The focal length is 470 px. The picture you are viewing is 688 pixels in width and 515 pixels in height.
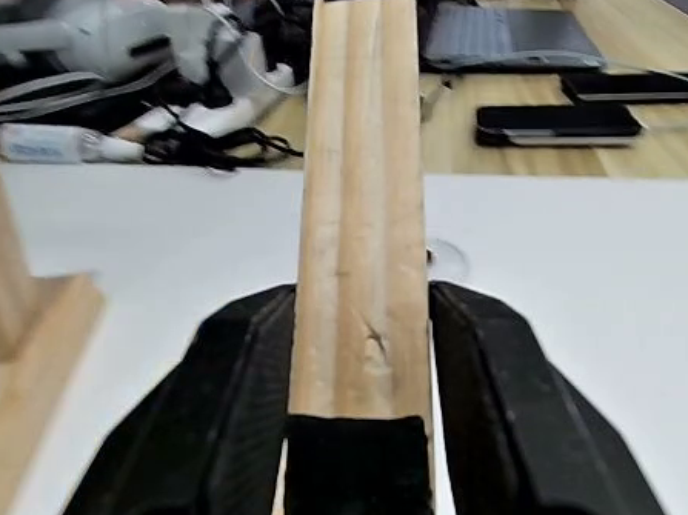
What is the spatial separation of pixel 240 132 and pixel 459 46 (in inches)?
16.36

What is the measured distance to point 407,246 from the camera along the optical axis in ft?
0.35

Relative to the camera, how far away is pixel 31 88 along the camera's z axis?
0.55 meters

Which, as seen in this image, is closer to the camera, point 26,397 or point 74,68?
point 26,397

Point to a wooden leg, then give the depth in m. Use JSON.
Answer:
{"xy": [360, 177], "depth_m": 0.116}

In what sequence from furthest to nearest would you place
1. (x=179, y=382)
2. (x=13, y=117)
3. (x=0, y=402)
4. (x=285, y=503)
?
1. (x=13, y=117)
2. (x=0, y=402)
3. (x=285, y=503)
4. (x=179, y=382)

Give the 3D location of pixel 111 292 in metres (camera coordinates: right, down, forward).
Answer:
(-0.158, 0.024, 0.325)

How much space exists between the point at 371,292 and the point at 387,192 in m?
0.03

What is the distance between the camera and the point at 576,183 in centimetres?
39.6

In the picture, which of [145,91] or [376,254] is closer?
[376,254]

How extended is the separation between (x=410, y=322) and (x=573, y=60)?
0.69 metres

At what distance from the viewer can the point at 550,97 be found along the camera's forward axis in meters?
0.58

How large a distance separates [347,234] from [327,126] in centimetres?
3.3

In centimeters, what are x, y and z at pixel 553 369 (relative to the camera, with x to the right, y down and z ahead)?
(3.0, 1.6, 6.4)

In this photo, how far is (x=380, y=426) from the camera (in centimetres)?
8.9

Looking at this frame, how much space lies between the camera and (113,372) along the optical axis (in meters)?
0.27

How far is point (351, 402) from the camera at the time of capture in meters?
0.09

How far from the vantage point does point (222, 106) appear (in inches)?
20.84
